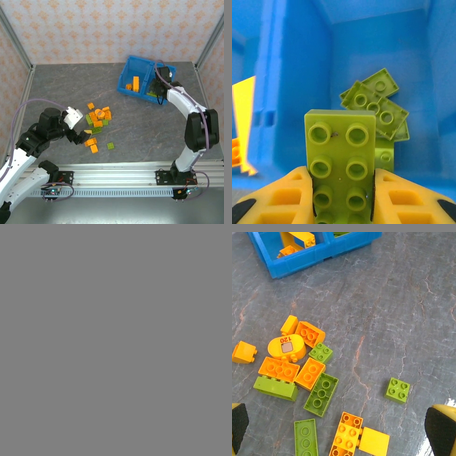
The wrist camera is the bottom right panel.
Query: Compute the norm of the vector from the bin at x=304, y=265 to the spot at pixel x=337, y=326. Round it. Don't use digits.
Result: Eighteen centimetres
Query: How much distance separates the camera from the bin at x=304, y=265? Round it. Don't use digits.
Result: Forty-three centimetres
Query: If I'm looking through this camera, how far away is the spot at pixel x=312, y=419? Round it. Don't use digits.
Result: Twenty-seven centimetres
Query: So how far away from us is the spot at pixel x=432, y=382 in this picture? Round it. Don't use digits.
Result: Thirty-two centimetres
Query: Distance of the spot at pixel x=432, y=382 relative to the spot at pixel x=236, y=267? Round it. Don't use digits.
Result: Fifty-two centimetres
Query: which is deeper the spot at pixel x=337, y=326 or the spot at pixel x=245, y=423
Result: The spot at pixel x=337, y=326
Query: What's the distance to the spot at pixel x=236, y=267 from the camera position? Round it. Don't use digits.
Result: Forty-six centimetres
